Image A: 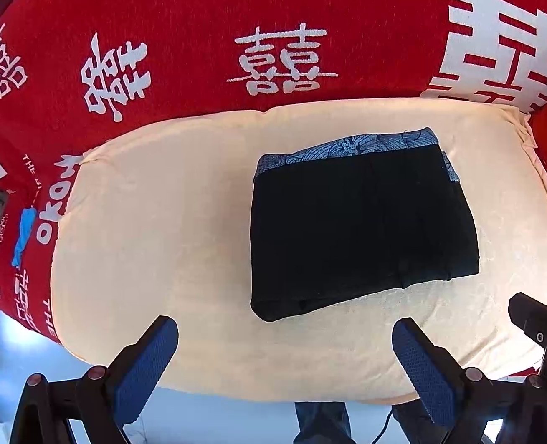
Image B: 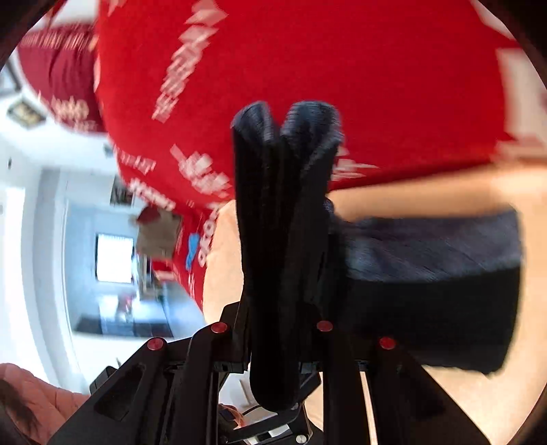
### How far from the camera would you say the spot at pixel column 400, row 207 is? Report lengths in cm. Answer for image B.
25.4

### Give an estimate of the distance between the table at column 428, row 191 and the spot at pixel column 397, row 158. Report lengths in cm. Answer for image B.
6.9

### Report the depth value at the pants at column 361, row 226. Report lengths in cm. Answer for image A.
27.8

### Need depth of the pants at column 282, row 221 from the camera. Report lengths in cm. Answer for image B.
7.9

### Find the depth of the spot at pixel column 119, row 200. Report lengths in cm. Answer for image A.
47.4

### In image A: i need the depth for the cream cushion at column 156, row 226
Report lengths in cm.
43.2

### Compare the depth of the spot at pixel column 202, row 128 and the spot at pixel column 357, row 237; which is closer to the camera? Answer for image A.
spot at pixel column 357, row 237

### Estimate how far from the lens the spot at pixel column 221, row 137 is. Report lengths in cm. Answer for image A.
47.7

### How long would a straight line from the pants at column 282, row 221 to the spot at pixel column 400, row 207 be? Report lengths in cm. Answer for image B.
25.2

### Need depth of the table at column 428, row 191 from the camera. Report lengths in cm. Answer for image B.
21.6

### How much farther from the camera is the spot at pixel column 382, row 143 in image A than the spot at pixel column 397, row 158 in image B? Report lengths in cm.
10.0

